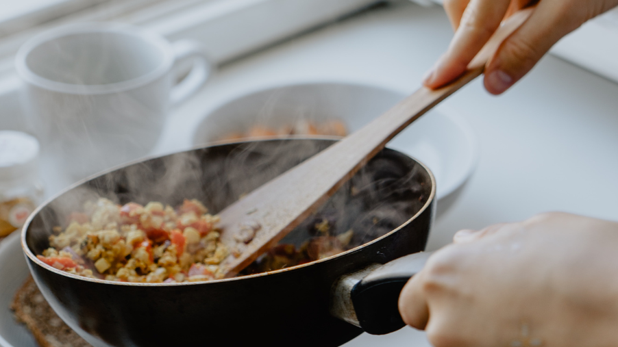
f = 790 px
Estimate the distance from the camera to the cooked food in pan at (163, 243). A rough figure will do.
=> roughly 44 cm
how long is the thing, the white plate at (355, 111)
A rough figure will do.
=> roughly 20 cm
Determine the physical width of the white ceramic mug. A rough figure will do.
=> roughly 10 cm
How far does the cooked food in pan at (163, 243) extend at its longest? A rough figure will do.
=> roughly 16 cm
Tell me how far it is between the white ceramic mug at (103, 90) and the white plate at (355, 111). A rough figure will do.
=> roughly 20 cm
